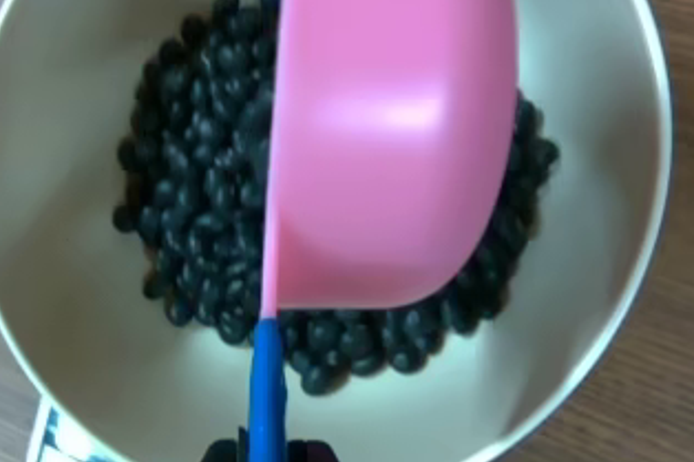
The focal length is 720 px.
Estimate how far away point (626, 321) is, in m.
0.231
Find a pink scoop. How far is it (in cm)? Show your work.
Pixel: (396, 67)
Edges: (277, 90), (513, 108)
Span in the image = √((513 − 277)² + (108 − 90)²) = 237 px
Actual span ≈ 3.3 cm
Distance from the camera = focal length × actual span ÷ span in the image = 720 × 3.3 ÷ 237 = 10.0 cm
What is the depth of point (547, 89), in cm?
19.7
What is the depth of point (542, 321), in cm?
17.3
